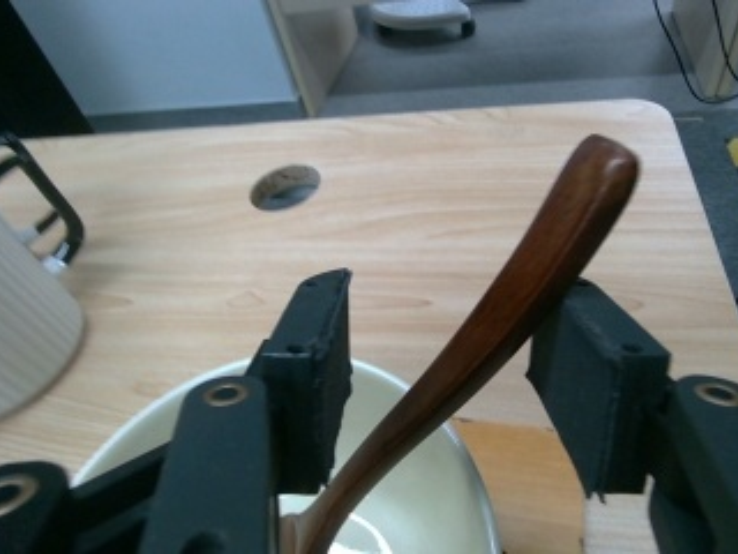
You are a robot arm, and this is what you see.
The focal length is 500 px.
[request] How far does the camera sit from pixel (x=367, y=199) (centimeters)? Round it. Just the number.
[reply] 32
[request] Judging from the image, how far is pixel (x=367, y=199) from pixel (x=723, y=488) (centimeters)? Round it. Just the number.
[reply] 28
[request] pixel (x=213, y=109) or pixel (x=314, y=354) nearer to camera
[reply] pixel (x=314, y=354)
